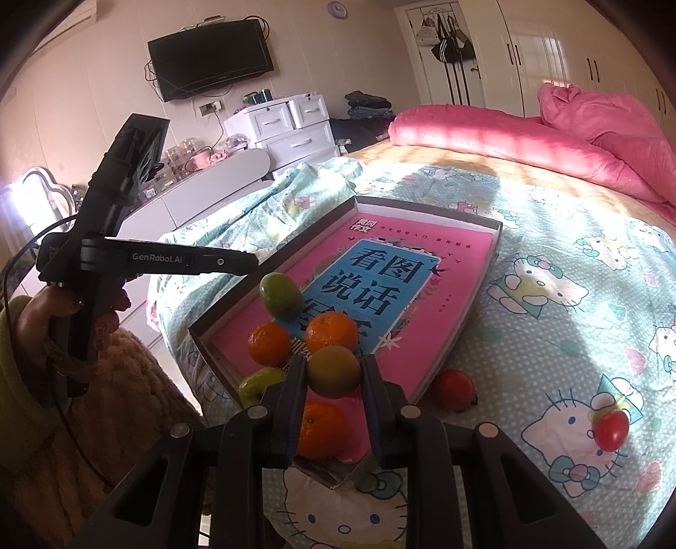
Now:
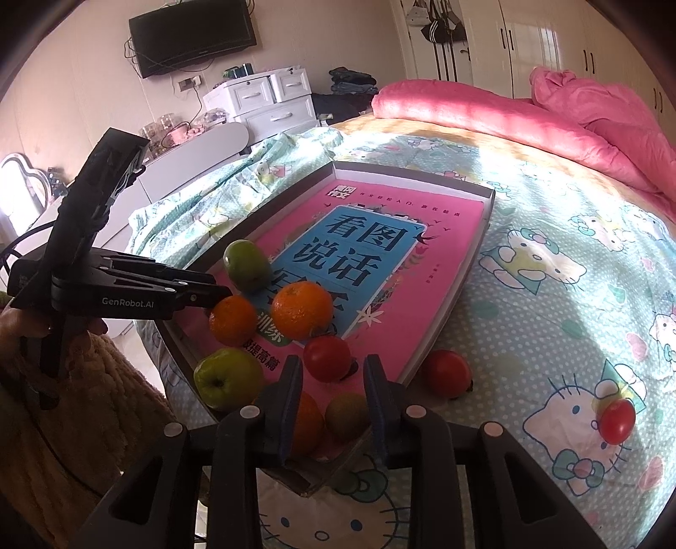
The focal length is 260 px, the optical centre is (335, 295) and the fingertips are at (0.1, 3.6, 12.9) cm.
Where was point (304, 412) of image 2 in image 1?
[334, 420]
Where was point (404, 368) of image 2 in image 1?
[417, 386]
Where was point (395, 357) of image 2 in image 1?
[410, 377]
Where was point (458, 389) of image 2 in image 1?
[462, 403]
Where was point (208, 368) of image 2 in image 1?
[254, 383]
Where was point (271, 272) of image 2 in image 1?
[302, 301]
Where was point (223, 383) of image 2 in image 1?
[263, 396]
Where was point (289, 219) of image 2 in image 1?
[316, 251]
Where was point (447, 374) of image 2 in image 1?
[453, 390]
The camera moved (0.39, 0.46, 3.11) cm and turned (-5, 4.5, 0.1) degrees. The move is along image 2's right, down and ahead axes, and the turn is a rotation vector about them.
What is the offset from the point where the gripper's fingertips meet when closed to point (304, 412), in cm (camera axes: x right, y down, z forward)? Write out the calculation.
In image 1: (334, 420)
Lens distortion: too large to triangulate
Depth ~ 12.0 cm
Right of the camera ~ -1.5 cm
Down from the camera ~ 5.8 cm
From the fingertips = (right, down, depth) - fingertips = (-1.5, 5.8, 12.0) - (0.1, 3.6, 12.9) = (-1.6, 2.2, -0.9) cm
Between the fingers? no
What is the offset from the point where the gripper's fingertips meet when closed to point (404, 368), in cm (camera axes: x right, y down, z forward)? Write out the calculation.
In image 1: (417, 386)
Lens distortion: too large to triangulate
Depth ~ 14.8 cm
Right of the camera ~ 4.2 cm
Down from the camera ~ 4.4 cm
From the fingertips = (right, down, depth) - fingertips = (4.2, 4.4, 14.8) - (0.1, 3.6, 12.9) = (4.1, 0.8, 1.9) cm
Between the fingers? no
